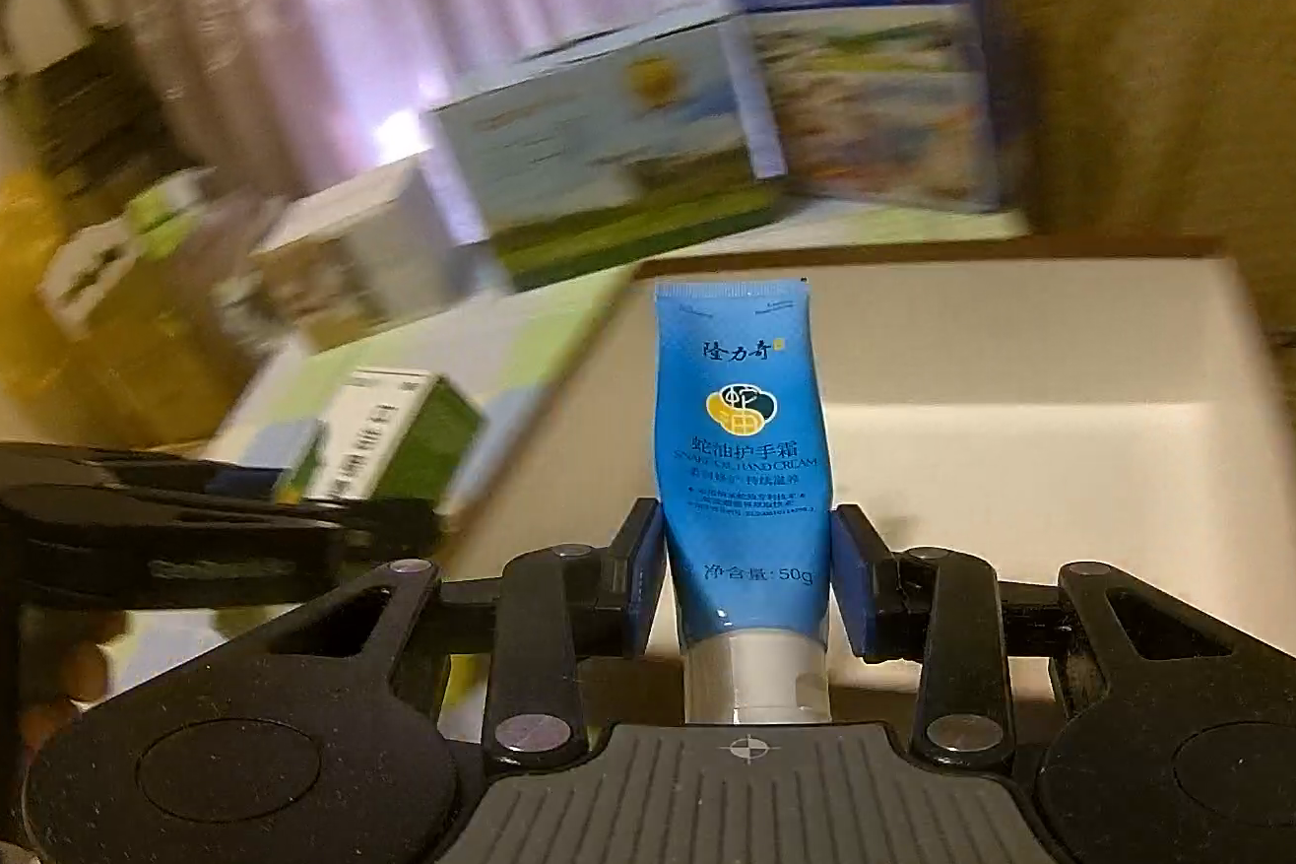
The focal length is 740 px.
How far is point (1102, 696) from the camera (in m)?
0.060
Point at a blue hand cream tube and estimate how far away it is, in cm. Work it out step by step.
Pixel: (741, 441)
Opposite edges: (663, 508), (833, 497)
Size in pixels = √((833 − 663)² + (508 − 497)²) = 170 px
Actual size ≈ 3.2 cm
Depth = focal length × actual size / size in pixels = 740 × 3.2 / 170 = 13.9 cm
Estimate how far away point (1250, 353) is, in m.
0.295
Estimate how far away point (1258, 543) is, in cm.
26.9
